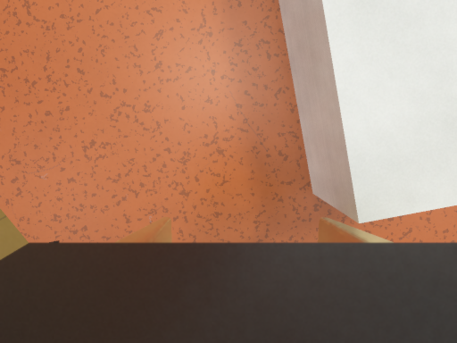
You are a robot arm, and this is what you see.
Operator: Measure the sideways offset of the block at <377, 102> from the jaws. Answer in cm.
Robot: 4.9 centimetres right
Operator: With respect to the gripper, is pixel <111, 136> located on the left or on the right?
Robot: Left
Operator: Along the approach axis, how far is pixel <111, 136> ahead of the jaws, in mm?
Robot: 58 millimetres
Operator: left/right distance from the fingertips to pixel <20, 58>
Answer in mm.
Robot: 137 millimetres left
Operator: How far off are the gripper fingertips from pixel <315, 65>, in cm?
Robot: 8.3 centimetres
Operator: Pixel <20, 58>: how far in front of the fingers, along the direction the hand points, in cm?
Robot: 6.2 centimetres
